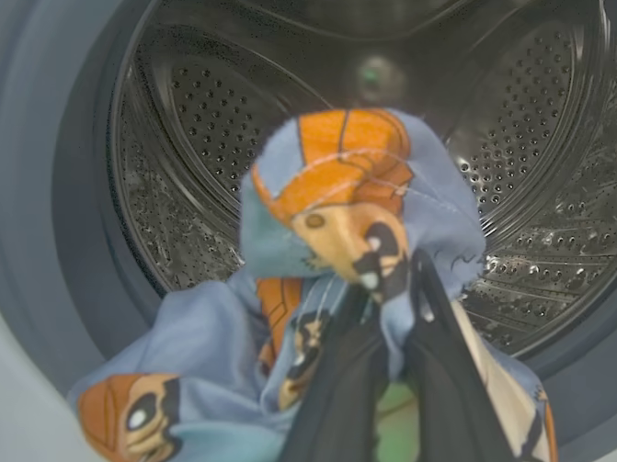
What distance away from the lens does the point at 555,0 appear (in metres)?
0.368

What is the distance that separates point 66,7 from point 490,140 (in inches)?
17.05

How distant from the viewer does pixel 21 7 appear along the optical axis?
11.6cm

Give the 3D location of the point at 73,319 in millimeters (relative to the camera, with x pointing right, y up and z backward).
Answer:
(-84, -31, -191)

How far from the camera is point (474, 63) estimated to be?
42.1cm

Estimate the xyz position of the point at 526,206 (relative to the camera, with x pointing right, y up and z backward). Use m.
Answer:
(0.248, 0.026, -0.489)

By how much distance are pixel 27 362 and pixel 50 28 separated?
13.3 cm

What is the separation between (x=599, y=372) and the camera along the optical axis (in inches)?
9.24

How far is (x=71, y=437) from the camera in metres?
0.221

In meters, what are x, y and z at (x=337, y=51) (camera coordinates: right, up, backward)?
(0.026, 0.170, -0.424)

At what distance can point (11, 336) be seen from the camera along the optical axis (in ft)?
0.630

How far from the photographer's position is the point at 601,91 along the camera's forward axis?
39.2 centimetres

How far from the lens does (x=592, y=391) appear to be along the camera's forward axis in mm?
235

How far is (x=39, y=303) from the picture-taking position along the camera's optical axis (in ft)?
0.590
